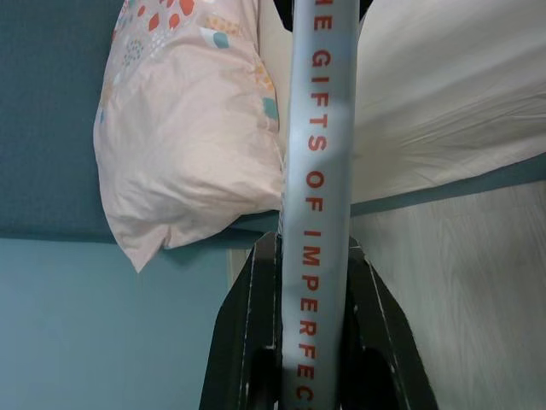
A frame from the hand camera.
[request] Give the depth of pixel 276,151 relative to the camera. (in meters)
[reply] 0.482 metres
[request] What distance separates pixel 241,52 from the camera? (in meters)
[reply] 0.511 metres
[request] Say how far pixel 255,257 is from pixel 31,188. (in meters)
[reply] 0.638 metres
[request] Which is nearer to the camera, would you say: pixel 252,91 or pixel 255,257?
[reply] pixel 255,257
[request] Not the pixel distance, the real one: how far is pixel 53,132 from pixel 136,180? (in meters)
[reply] 0.215 metres
[request] Checking: how far is pixel 53,132 from my camera right now? (in meters)
[reply] 0.626 metres
